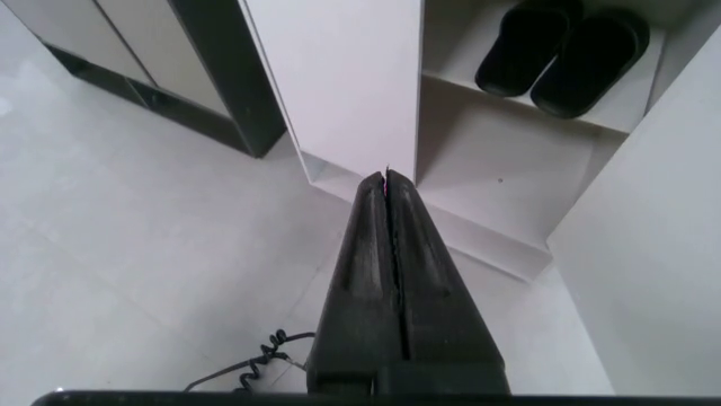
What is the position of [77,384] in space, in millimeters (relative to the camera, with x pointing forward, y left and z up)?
(736, 567, -368)

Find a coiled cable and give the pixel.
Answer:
[254, 360]

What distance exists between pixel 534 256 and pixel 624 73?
35.9 centimetres

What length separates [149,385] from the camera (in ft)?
2.35

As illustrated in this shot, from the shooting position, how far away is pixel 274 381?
0.70 meters

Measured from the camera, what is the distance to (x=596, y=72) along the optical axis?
0.43 metres

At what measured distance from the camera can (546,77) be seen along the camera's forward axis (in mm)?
449

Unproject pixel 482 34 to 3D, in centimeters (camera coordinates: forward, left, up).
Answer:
(52.7, -17.8, 23.9)

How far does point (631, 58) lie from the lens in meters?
0.43

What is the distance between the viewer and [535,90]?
0.45m

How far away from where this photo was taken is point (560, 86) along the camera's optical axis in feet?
1.44

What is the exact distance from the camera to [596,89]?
42.7 cm
